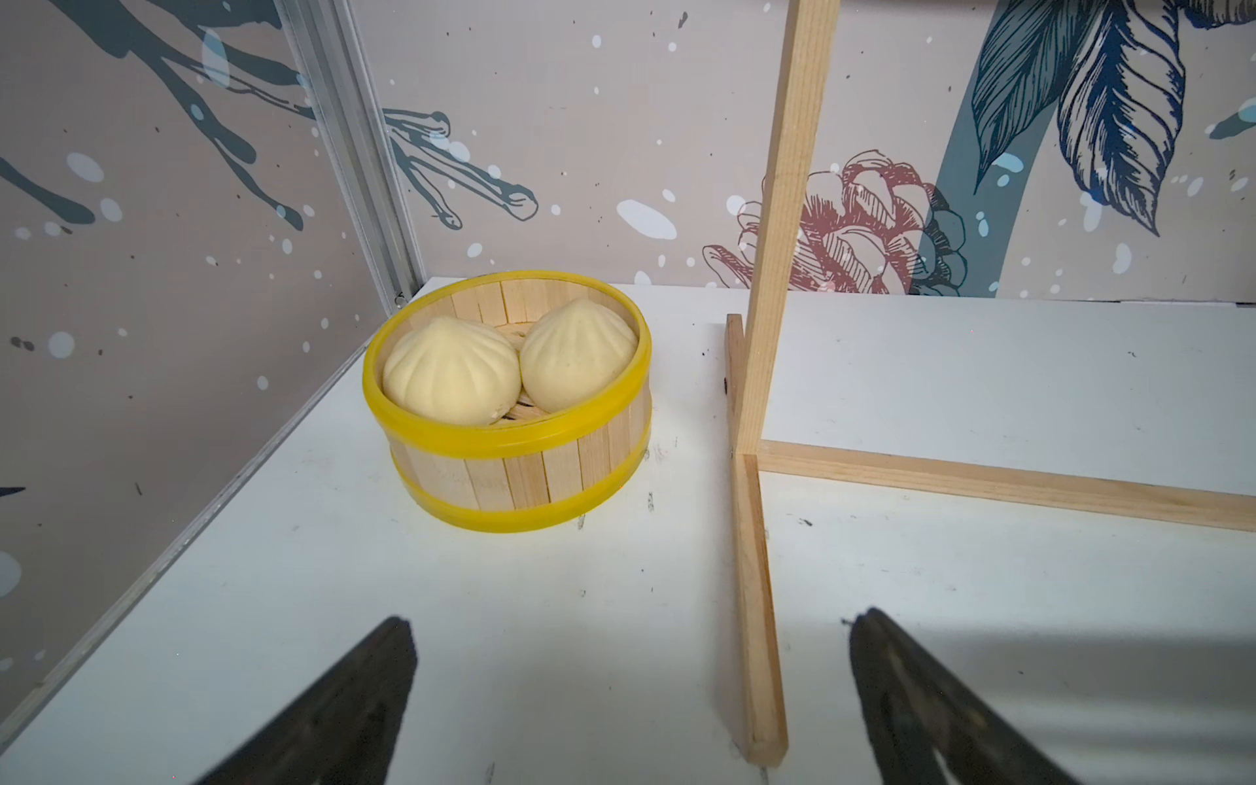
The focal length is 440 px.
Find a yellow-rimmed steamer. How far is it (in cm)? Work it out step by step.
Location: (528, 479)
Edge pixels: (389, 442), (651, 355)
Size in the image = √((651 - 389)² + (442 - 355)²) = 276 px
Real size ≈ 13.8 cm
Depth = focal length × real size / size in the image = 440 × 13.8 / 276 = 22.0 cm
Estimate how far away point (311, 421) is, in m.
0.300
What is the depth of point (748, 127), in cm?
41.1
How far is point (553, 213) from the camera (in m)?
0.461
